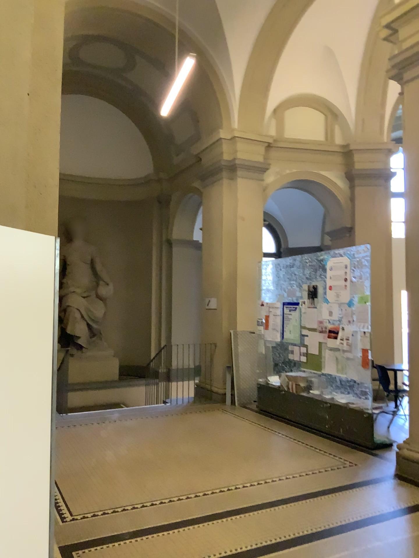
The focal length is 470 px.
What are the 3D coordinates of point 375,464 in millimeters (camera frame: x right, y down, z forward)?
(1728, 1986, 4828)

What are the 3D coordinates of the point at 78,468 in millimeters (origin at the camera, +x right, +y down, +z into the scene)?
(-1271, 1915, 4551)

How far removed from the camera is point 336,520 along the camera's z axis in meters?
3.57

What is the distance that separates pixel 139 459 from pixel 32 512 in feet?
10.3

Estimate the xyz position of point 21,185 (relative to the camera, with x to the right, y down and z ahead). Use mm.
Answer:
(-975, -458, 2430)

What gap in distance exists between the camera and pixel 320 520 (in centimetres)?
357

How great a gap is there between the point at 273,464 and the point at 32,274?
3.82 m

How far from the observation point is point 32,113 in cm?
256

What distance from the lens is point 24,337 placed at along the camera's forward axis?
190 centimetres

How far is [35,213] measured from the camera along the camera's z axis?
247 centimetres

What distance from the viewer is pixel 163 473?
453cm

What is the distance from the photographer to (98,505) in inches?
147

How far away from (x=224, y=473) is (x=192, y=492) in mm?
590

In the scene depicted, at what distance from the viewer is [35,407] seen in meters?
1.95

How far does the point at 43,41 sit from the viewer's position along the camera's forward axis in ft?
8.71
